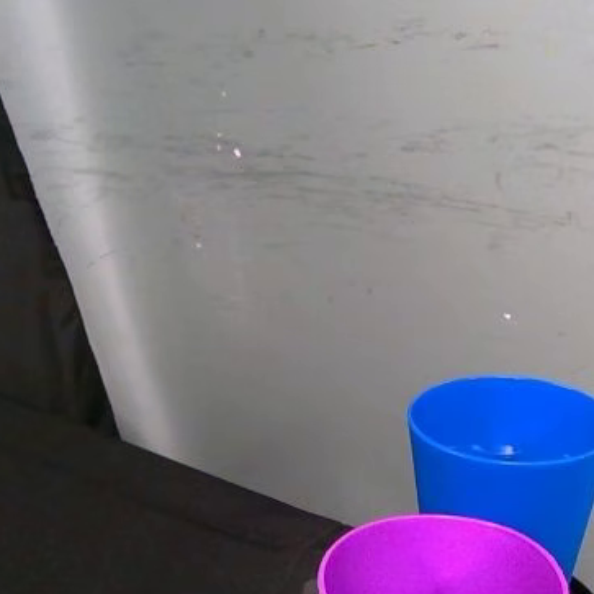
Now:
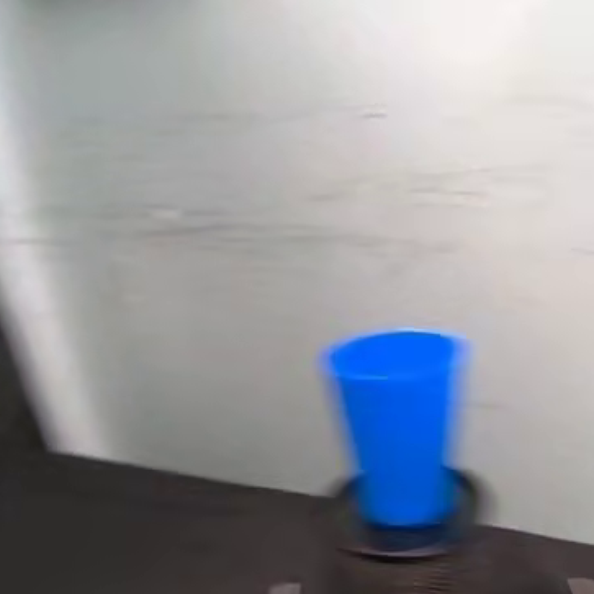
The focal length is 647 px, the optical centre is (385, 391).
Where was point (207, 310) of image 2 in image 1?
[274, 265]
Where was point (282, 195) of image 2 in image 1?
[370, 140]
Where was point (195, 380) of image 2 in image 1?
[257, 341]
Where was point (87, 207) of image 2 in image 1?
[153, 136]
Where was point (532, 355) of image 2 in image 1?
out of view
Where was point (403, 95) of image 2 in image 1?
[533, 22]
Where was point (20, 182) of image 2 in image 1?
[84, 103]
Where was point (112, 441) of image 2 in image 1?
[169, 391]
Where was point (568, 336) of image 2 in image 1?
out of view
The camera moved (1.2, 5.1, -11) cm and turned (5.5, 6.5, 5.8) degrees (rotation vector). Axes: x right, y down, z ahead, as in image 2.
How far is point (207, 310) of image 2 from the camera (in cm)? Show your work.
In image 1: (274, 265)
Lens distortion: small
Without the rotation = (274, 265) rotated by (-5.5, -6.5, -5.8) degrees = (189, 342)
Disparity in y = 342 - 310 = 32 px
Pixels from centre = 342 - 391 = -49 px
Depth = (focal length × move down - pixels from centre × move ahead) / disparity = (647 × 5.1 - (-49) × (-11)) / 32 = (3299.7 - 539) / 32 = 2760.7 / 32 = 86.3 cm
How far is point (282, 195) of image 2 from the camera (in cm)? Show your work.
In image 1: (370, 140)
Lens distortion: small
Without the rotation = (370, 140) rotated by (-5.5, -6.5, -5.8) degrees = (276, 213)
Disparity in y = 213 - 195 = 18 px
Pixels from centre = 213 - 391 = -178 px
Depth = (focal length × move down - pixels from centre × move ahead) / disparity = (647 × 5.1 - (-178) × (-11)) / 18 = (3299.7 - 1958) / 18 = 1341.7 / 18 = 74.5 cm
